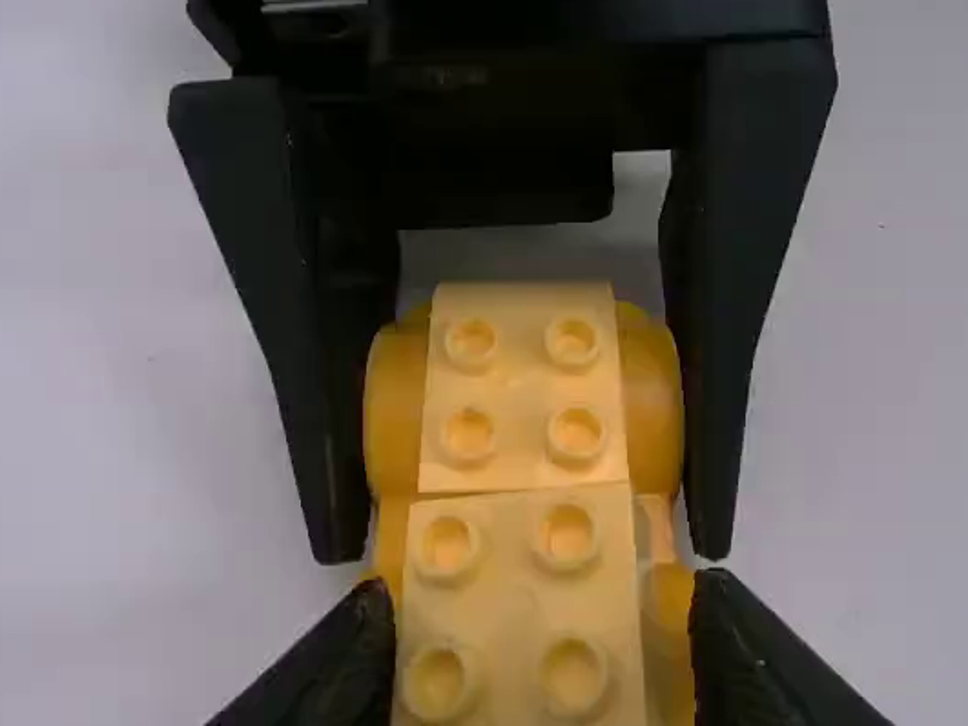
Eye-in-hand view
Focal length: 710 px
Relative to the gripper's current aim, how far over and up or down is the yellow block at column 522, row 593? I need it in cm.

0.3 cm to the left, 0.3 cm up

